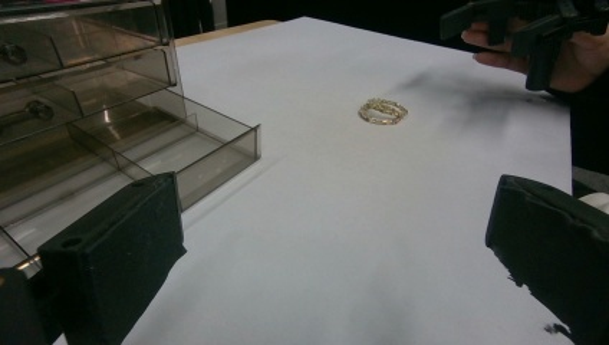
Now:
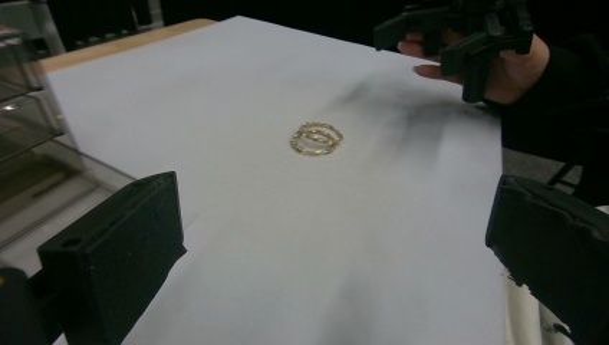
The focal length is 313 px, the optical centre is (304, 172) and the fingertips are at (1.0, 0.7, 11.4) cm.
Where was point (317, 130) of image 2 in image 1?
[383, 105]
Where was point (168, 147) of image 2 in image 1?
[251, 108]
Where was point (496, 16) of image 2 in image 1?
[569, 0]
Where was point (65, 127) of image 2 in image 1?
[178, 79]
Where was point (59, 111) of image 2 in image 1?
[176, 65]
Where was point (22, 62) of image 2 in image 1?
[160, 20]
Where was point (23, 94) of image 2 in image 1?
[153, 47]
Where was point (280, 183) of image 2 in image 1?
[351, 142]
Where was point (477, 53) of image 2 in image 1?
[549, 35]
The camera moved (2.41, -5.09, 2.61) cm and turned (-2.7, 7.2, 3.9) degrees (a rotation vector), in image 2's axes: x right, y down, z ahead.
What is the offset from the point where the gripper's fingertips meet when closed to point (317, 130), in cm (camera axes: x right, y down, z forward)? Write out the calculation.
Match in image 1: (383, 105)
Lens distortion: small
Corrected for the turn = (383, 105) rotated by (2.7, -7.2, -3.9) degrees = (338, 87)
Disparity in y = 87 − 130 = -43 px
Pixels from centre = 87 − 172 = -85 px
Depth = (focal length × move down − pixels from centre × move ahead) / disparity = (313 × (-5.09) − (-85) × 2.61) / (-43) = (-1593.17 − (-221.85)) / (-43) = -1371.32 / (-43) = 31.9 cm
Right of the camera = (x − centre x) × depth / focal length = (317 − 304) × 31.9 / 313 = 1.3 cm
Down from the camera = (y − centre y) × depth / focal length = (130 − 172) × 31.9 / 313 = -4.3 cm
From the fingertips = (right, down, depth) − fingertips = (1.3, -4.3, 31.9) − (1.0, 0.7, 11.4) = (0.3, -5.0, 20.5) cm
Is that point where the fingertips would close? no
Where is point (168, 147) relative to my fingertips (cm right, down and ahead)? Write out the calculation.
Match in image 1: (251, 108)
Lens distortion: small
Corrected for the turn = (251, 108) rotated by (2.7, -7.2, -3.9) degrees = (204, 96)
Disparity in y = 96 − 147 = -51 px
Pixels from centre = 96 − 172 = -76 px
Depth = (focal length × move down − pixels from centre × move ahead) / disparity = (313 × (-5.09) − (-76) × 2.61) / (-51) = (-1593.17 − (-198.36)) / (-51) = -1394.81 / (-51) = 27.3 cm
Right of the camera = (x − centre x) × depth / focal length = (168 − 304) × 27.3 / 313 = -11.9 cm
Down from the camera = (y − centre y) × depth / focal length = (147 − 172) × 27.3 / 313 = -2.2 cm
From the fingertips = (right, down, depth) − fingertips = (-11.9, -2.2, 27.3) − (1.0, 0.7, 11.4) = (-12.9, -2.9, 15.9) cm
Is that point where the fingertips would close? no
